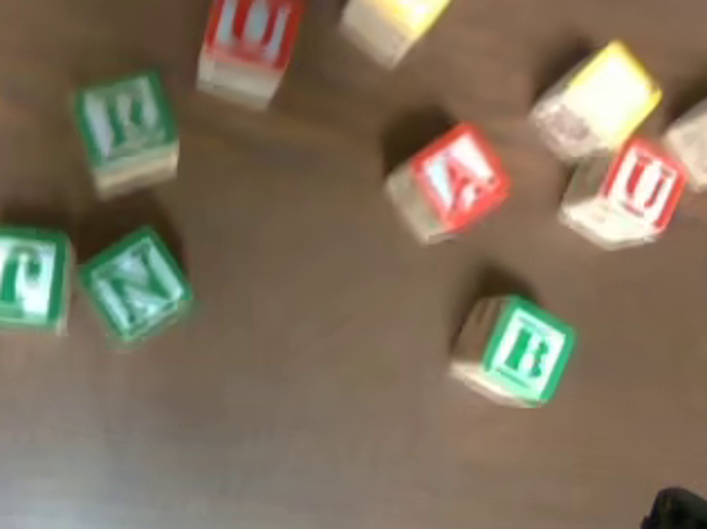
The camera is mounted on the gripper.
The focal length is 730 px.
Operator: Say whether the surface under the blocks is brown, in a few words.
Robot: Yes, it's brown.
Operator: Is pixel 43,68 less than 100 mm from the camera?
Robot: no
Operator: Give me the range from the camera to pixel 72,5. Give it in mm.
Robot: 268
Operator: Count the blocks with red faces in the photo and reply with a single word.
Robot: Three
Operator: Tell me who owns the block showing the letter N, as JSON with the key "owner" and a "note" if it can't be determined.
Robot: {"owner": null, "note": "The photo can't show who owns the block."}
